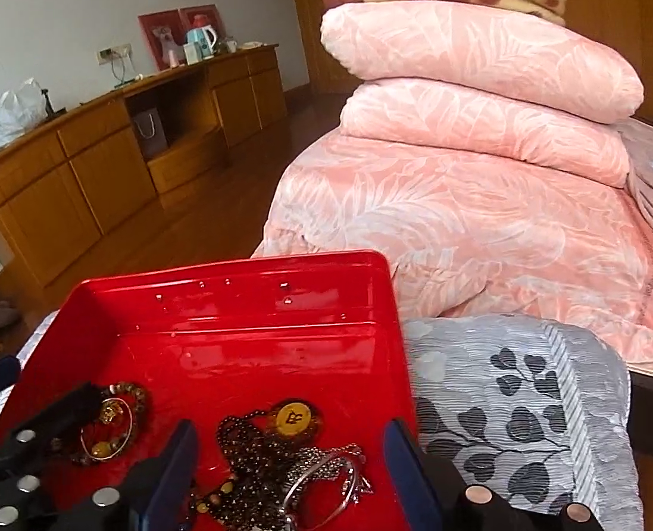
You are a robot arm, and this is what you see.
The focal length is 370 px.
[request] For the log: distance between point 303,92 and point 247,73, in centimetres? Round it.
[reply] About 157 centimetres.
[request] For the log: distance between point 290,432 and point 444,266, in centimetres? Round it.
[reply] About 44 centimetres.
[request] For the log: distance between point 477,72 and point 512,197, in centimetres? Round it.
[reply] About 25 centimetres.
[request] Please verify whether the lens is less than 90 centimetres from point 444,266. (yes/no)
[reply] Yes.
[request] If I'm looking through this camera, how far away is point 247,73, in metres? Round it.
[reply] About 2.18 metres.
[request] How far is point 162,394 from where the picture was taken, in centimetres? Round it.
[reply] About 24 centimetres.
